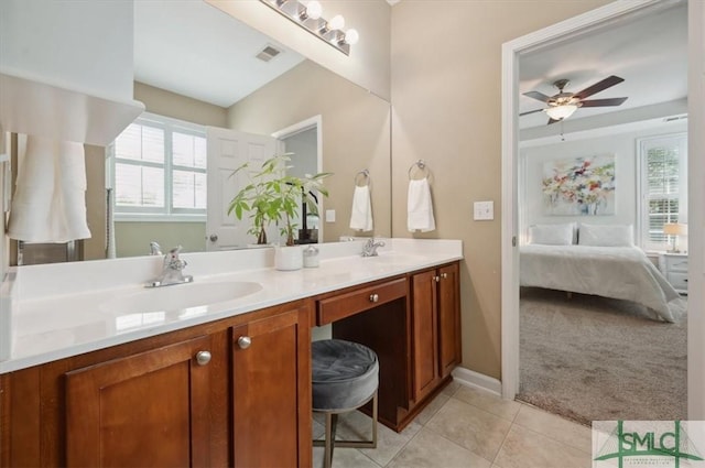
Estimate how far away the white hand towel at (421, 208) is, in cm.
203.7
